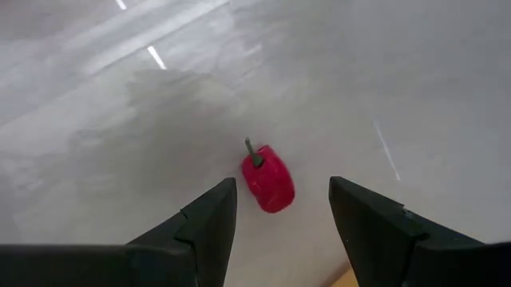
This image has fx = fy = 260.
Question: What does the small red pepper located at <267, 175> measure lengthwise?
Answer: Roughly 1.7 inches.

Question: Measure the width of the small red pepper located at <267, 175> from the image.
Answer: Close to 0.8 inches.

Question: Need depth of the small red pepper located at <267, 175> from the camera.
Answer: The camera is 5.1 inches from the small red pepper located at <267, 175>.

